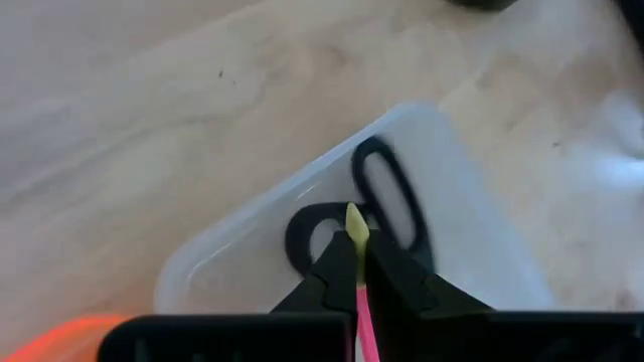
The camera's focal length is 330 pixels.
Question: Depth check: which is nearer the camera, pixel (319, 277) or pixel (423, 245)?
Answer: Pixel (319, 277) sits closer.

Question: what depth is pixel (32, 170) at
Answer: Somewhere near 11.2 cm.

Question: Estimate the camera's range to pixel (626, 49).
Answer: It's about 32.1 cm away.

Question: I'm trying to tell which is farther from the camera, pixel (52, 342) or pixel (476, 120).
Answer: pixel (476, 120)

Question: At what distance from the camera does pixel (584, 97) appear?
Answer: It's 27.5 cm away.

